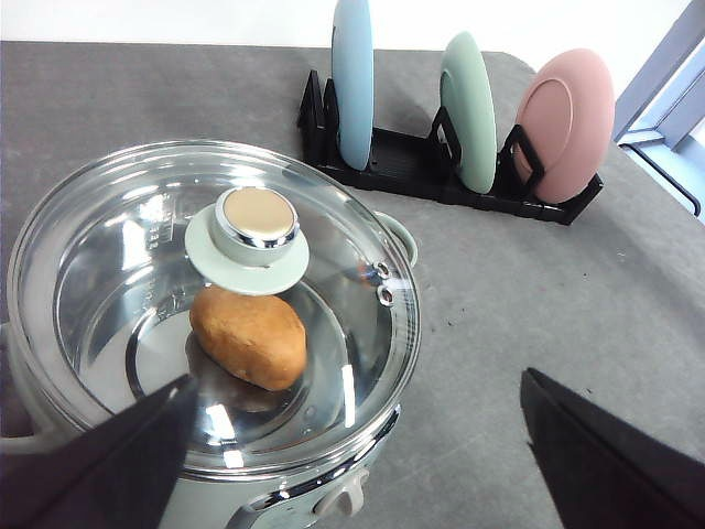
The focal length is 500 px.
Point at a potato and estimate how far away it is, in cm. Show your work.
Position in the image: (253, 335)
Edges: (191, 310), (306, 357)
Size in the image = sqrt((306 - 191)^2 + (357 - 310)^2) = 124 px
True size ≈ 8.8 cm
Distance from the camera = focal length * true size / size in the image = 500 * 8.8 / 124 = 35.5 cm
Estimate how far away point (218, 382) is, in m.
0.381
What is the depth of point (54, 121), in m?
0.546
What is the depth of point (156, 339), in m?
0.386
